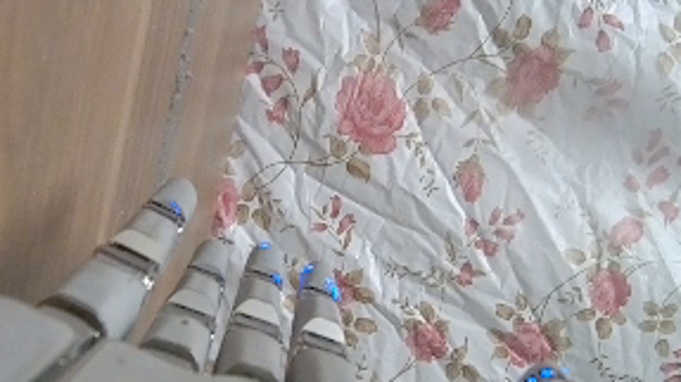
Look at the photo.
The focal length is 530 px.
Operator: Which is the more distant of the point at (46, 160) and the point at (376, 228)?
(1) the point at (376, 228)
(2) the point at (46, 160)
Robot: (1)
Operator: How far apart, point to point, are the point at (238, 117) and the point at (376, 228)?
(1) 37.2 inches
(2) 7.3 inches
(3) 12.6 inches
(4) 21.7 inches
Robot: (2)
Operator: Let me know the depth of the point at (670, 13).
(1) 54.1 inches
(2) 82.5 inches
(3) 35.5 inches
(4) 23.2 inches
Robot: (4)
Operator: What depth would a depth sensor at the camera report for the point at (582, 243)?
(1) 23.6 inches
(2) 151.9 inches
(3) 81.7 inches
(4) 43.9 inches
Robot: (1)
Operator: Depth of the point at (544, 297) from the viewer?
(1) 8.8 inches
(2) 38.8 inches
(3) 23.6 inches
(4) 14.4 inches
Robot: (3)
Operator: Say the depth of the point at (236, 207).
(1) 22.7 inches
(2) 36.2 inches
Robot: (1)
